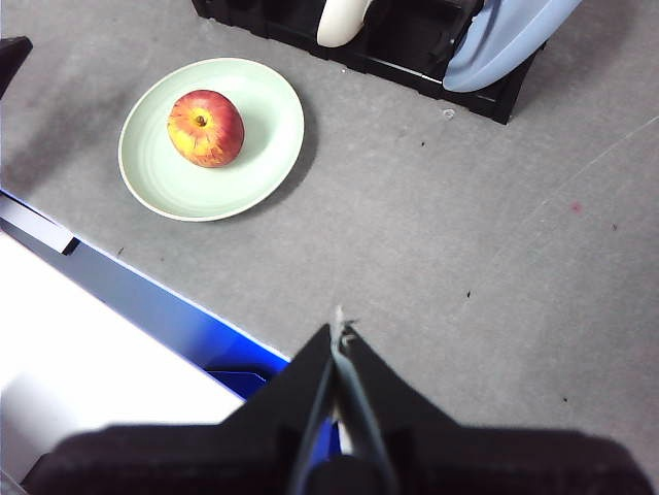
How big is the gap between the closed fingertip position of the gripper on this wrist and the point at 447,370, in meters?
0.295

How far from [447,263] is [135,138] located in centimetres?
35.1

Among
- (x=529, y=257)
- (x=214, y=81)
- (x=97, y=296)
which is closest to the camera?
(x=529, y=257)

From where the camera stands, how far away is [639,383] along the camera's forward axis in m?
0.380

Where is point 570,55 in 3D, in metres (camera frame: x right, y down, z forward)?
(0.249, -0.204, 0.498)

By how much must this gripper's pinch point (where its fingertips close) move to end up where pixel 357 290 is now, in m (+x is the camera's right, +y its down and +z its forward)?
(0.019, 0.016, 0.301)

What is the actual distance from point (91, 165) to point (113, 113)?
0.069 m

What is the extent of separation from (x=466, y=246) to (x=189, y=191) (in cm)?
28.6

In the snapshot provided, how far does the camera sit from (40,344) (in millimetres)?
452

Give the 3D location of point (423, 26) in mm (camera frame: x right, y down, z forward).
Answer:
(97, -248, 527)

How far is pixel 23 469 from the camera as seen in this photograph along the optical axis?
41.7 centimetres

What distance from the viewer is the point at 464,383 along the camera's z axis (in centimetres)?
39.6

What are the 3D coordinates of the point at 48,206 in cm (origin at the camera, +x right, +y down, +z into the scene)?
(-31.1, -4.2, 50.2)

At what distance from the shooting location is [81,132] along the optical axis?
534 millimetres

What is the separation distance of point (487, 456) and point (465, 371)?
36.6 cm

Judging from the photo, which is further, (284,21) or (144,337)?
(284,21)

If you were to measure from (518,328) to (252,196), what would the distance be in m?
0.281

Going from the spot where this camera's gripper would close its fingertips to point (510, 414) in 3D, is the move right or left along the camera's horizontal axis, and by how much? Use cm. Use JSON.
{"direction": "right", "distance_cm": 14.2}

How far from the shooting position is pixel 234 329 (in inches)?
17.13

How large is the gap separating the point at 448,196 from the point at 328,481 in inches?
16.37

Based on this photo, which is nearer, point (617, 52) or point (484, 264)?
point (484, 264)

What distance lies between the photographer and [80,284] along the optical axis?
0.475m

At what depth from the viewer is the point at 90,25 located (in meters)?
0.594

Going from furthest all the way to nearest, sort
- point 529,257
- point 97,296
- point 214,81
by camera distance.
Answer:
point 214,81 > point 97,296 > point 529,257

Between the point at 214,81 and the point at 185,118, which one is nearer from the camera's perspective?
the point at 185,118

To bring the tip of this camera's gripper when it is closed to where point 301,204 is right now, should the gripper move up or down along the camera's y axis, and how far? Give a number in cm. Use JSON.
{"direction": "up", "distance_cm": 6.8}

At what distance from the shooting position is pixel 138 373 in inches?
17.08
